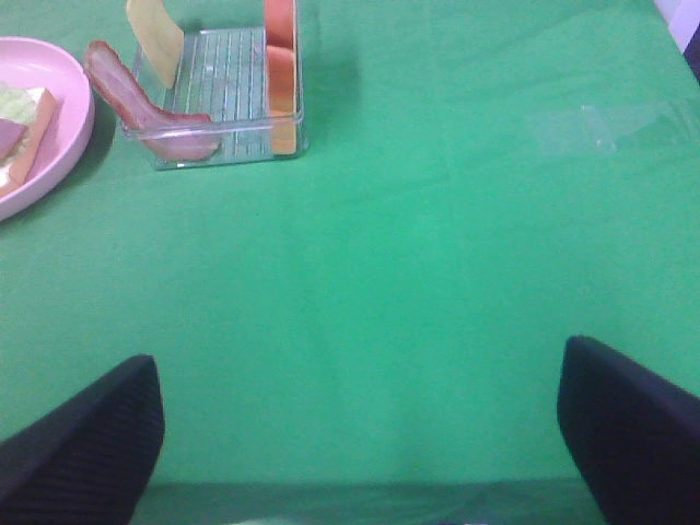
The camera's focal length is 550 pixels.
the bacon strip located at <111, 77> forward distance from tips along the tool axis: 300 mm
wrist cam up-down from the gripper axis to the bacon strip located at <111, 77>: up by 43 mm
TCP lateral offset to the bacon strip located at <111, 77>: left by 159 mm
